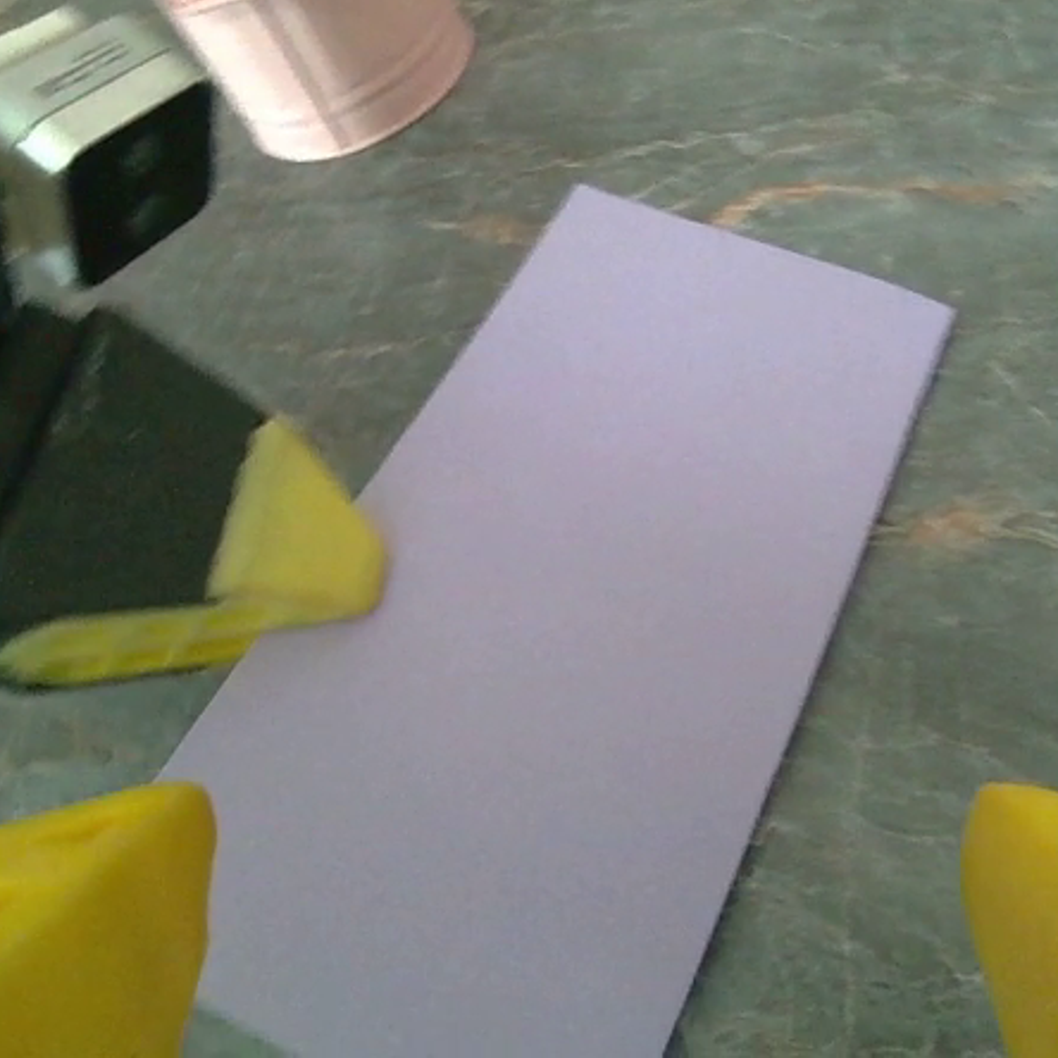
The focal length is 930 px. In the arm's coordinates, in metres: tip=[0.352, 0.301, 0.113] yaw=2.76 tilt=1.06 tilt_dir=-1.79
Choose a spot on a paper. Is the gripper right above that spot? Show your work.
Paper: at (492, 789)
Going straight down, the gripper lands at: (739, 947)
Error right in the image ≈ -0.042 m
Error up in the image ≈ 0.026 m
Image right, in the arm's axes = (cos(yaw), sin(yaw)) = (cos(2.76), sin(2.76)) = (-0.928, 0.372)
Image up, in the arm's axes = (-sin(yaw), cos(yaw)) = (-0.372, -0.928)
Move = error right × image right + error up × image up = -0.042 × (-0.928, 0.372) + 0.026 × (-0.372, -0.928) = (0.029, -0.040) m
Target = tip + move = (0.352, 0.301) + (0.029, -0.040) = (0.381, 0.261) m
Length of the move = √(0.029² + (-0.040)²) = 0.049 m
Lined up (within 0.02 m)? 0.049 ≥ 0.02, so no
